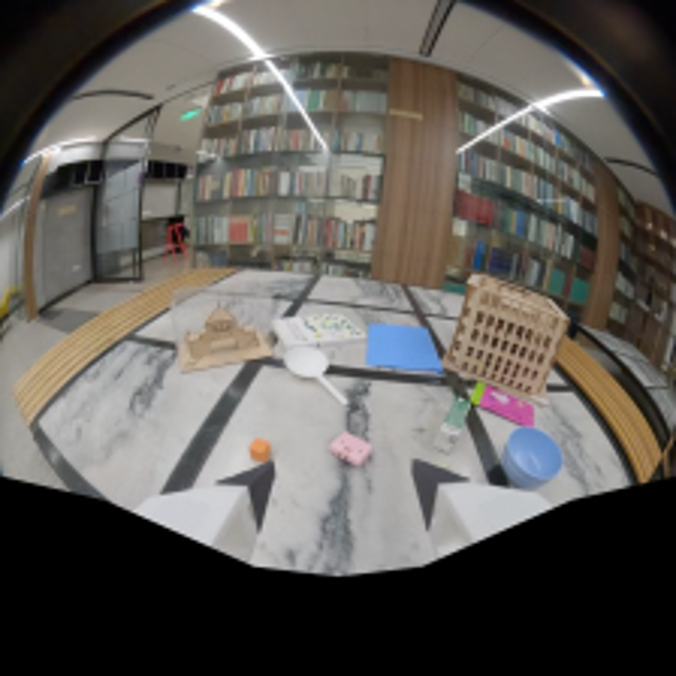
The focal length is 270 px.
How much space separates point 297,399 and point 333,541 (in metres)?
0.343

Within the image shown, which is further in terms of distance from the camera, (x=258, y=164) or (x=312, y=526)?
(x=258, y=164)

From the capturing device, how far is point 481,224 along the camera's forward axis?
2.101 m

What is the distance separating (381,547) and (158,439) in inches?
17.65

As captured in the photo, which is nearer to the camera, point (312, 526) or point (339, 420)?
point (312, 526)

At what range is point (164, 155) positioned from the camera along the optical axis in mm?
4046

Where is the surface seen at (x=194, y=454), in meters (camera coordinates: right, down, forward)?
(-0.264, 0.211, 0.400)

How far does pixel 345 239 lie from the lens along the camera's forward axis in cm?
232.0

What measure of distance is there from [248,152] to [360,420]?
8.851ft

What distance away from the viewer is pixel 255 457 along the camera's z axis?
16.04 inches

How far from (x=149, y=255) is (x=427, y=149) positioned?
19.938 feet

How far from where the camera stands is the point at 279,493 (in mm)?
362

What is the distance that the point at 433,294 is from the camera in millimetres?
1596

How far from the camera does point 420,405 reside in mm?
600

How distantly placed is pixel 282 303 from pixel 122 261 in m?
4.798

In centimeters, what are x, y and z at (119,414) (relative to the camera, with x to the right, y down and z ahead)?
(-50.5, 17.3, 42.7)

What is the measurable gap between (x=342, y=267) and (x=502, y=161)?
216.6cm

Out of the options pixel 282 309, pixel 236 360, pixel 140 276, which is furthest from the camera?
pixel 140 276

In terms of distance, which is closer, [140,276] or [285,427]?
[285,427]

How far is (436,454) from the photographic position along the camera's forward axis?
460 millimetres

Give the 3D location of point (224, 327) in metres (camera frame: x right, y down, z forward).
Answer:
(-0.325, -0.036, 0.709)

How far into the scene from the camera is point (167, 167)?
14.364 feet

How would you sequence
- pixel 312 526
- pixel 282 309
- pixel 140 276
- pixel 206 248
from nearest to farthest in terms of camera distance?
1. pixel 312 526
2. pixel 282 309
3. pixel 206 248
4. pixel 140 276
